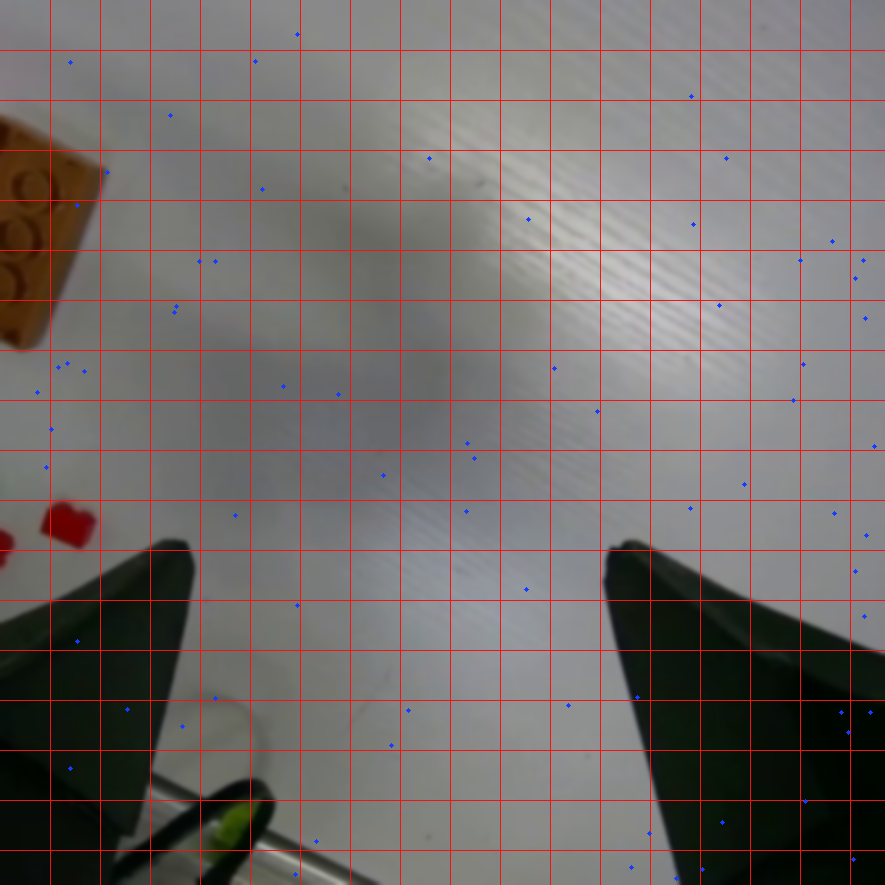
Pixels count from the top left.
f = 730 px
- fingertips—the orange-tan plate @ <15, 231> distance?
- 16.8 centimeters
